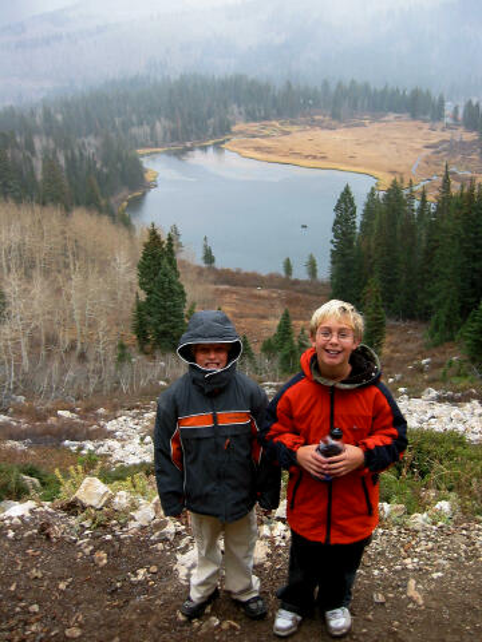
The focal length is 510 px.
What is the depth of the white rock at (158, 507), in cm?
567.6
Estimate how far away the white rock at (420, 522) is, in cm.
537.5
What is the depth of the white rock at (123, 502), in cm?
590.6
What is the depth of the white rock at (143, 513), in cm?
552.3
